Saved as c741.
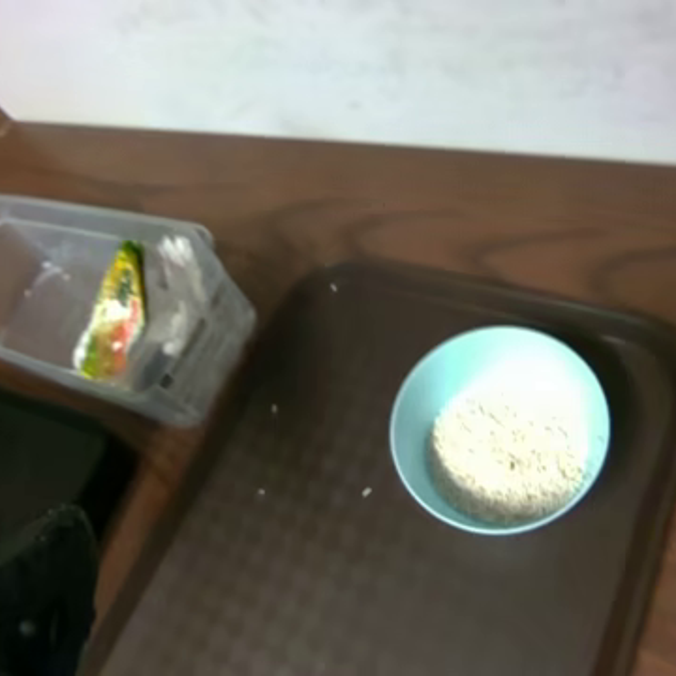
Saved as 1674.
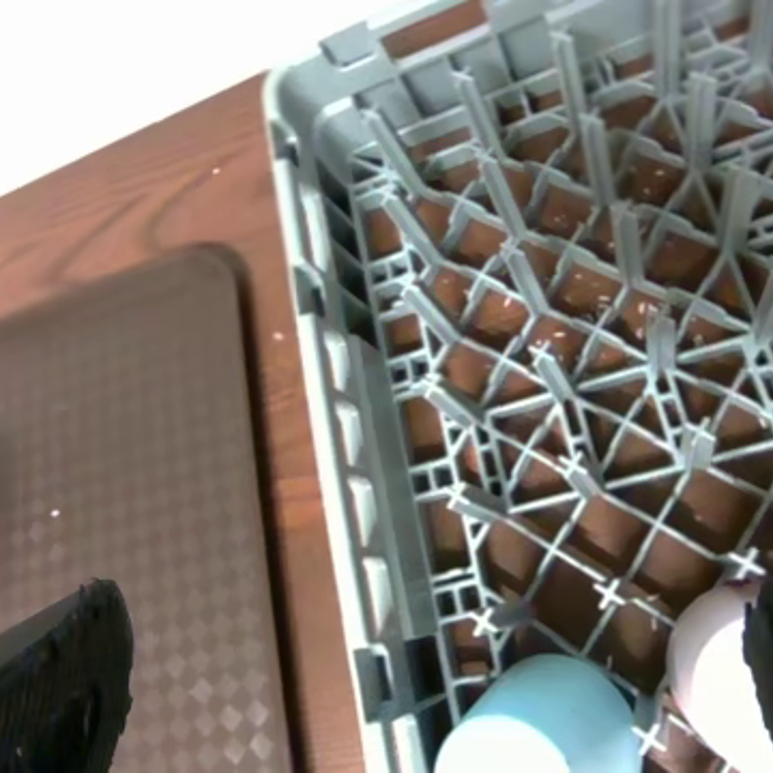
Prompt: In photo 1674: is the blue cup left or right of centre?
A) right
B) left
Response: A

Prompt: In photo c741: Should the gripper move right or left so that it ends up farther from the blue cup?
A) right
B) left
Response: B

